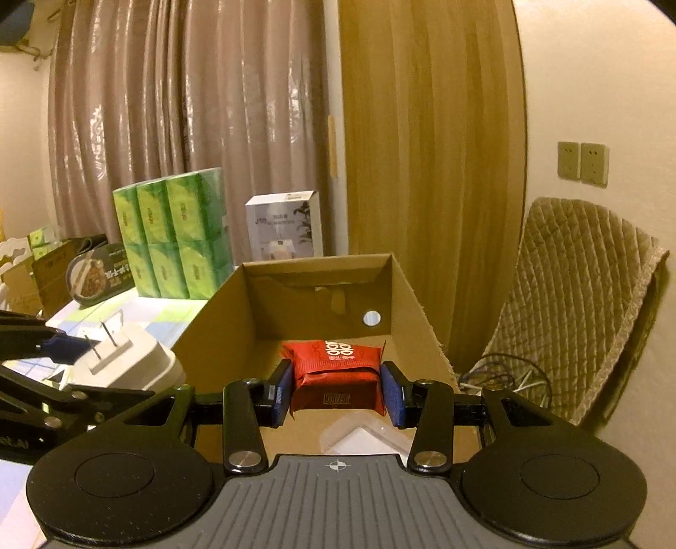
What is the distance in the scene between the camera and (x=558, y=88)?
487 millimetres

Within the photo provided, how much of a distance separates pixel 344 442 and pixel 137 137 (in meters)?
1.764

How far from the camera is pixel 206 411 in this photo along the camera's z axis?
0.288ft

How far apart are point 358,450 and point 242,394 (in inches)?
9.04

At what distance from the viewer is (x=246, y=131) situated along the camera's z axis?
1.365 metres

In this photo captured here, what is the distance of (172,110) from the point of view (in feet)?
4.042

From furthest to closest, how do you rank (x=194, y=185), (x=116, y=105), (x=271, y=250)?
(x=116, y=105) > (x=271, y=250) > (x=194, y=185)

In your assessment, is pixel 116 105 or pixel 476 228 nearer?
pixel 476 228

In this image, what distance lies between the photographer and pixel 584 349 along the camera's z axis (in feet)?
1.490

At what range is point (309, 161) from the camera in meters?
1.422

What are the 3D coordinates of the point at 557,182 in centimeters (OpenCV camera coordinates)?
(53.0, -26.6, 59.0)

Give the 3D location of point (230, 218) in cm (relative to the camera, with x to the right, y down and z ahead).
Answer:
(-54.6, -37.8, 152.7)

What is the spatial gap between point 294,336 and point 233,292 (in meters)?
0.127

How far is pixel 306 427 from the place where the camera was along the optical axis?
12.50 inches

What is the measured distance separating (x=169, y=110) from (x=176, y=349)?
5.126 ft

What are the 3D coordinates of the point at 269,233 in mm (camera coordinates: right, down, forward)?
(-135, -119, 615)

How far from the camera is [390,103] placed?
63.7cm

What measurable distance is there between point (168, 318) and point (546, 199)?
866 millimetres

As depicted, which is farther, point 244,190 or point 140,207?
point 244,190

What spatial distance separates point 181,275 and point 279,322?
0.293m

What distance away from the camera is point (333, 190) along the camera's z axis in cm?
149.6

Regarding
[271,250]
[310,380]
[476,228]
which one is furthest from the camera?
[476,228]
